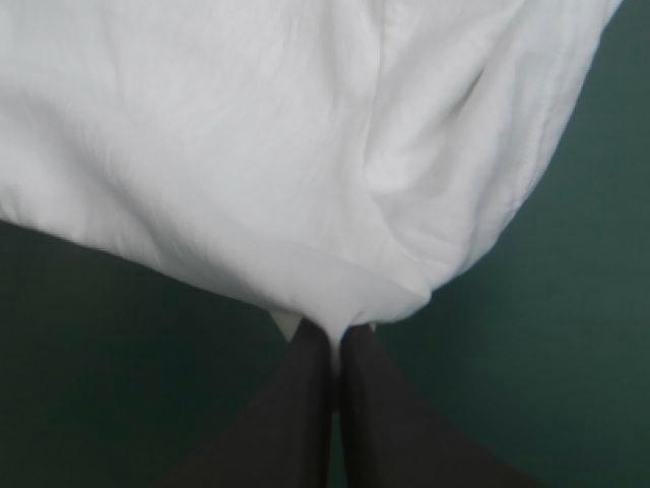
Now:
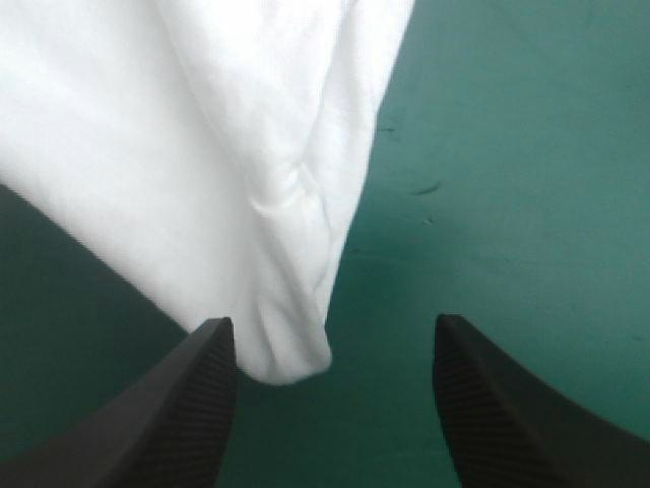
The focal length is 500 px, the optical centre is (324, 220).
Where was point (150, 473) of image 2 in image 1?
on the gripper
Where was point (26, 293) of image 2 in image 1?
out of view
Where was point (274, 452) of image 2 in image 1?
out of view
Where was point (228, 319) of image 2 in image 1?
on the gripper
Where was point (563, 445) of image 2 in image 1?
on the gripper
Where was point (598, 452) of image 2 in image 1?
on the gripper
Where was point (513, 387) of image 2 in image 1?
on the gripper
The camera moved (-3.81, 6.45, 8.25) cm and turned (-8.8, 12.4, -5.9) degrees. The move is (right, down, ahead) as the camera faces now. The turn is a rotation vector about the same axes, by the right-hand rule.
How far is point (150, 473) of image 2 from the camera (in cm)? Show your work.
In image 1: it moves with the camera, so can't triangulate
Depth by eye ~ 7.0 cm
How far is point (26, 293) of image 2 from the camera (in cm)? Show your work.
In image 1: out of view, so can't triangulate
Depth by eye ~ 16.4 cm
